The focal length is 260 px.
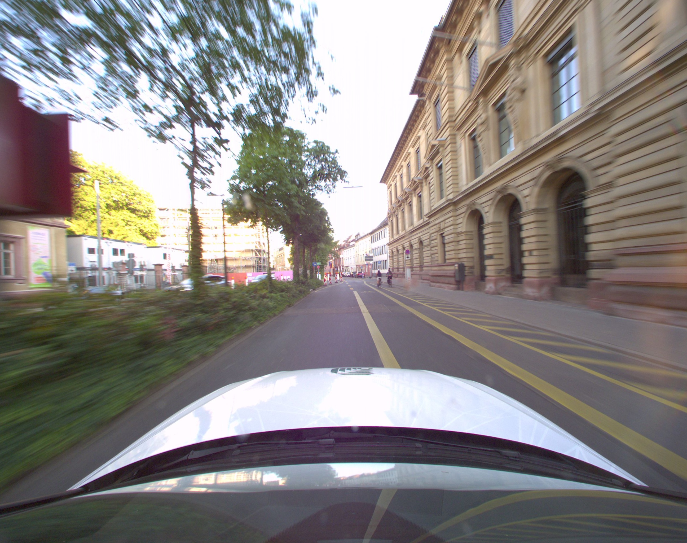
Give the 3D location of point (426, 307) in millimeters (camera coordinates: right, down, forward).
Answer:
(3095, 1478, 10208)

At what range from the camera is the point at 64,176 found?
10.4 feet

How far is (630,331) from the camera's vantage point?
220 inches

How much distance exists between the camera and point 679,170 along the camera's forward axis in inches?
219

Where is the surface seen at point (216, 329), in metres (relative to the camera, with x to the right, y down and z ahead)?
(-2.84, 1.27, 5.53)

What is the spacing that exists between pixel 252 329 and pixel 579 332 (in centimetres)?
796

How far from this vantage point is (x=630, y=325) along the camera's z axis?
5.84 meters

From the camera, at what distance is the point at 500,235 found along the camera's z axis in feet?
42.1

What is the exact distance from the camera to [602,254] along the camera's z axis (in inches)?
295

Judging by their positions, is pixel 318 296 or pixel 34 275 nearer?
pixel 318 296

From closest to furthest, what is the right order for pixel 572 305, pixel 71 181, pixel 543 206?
pixel 71 181 → pixel 572 305 → pixel 543 206

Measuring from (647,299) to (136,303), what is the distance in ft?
35.7

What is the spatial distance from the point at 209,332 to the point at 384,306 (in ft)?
22.8

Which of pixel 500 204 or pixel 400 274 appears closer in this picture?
pixel 500 204

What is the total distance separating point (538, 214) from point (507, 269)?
11.5 feet

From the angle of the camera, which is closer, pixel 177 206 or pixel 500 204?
pixel 177 206

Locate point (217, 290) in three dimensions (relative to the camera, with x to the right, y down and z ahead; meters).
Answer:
(-3.61, 0.56, 7.07)

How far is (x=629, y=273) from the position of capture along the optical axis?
644 cm

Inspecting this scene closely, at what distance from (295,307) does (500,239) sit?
10474mm

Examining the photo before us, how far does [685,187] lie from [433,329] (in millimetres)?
6076

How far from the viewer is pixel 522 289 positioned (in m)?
11.5

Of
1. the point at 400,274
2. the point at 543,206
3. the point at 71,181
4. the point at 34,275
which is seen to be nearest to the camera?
the point at 71,181

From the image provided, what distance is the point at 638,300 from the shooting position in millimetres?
6297
